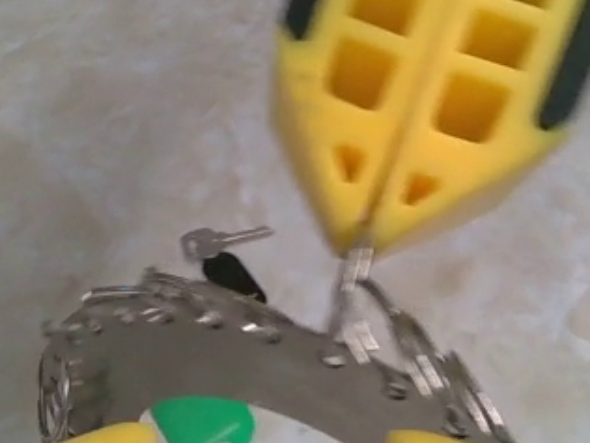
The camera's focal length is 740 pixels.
Find the depth of the surface at 189,176. I need it in m. Tell me briefly.
Maybe 0.465 m.

I want to know how far the surface at 323,296 is from the camera. I need it in m. Tell me briefly.
Depth: 0.407 m.

What's the camera depth reading for the surface at 404,275? I need it in m. Tell me briefly.
Maybe 0.418 m.

How far does the surface at 249,395 lie from the point of view of this shot? I need it in m. Tell me briefly.
Depth: 0.131 m.

